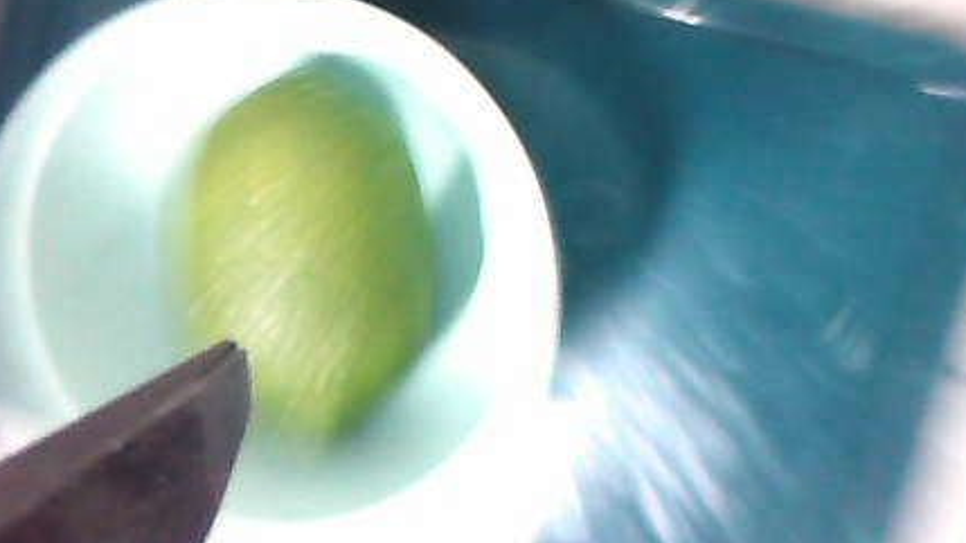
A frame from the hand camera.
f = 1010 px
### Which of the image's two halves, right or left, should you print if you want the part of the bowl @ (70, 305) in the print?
left

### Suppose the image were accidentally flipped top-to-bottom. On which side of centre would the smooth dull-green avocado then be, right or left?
left

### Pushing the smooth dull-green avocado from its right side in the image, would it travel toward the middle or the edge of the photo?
the edge

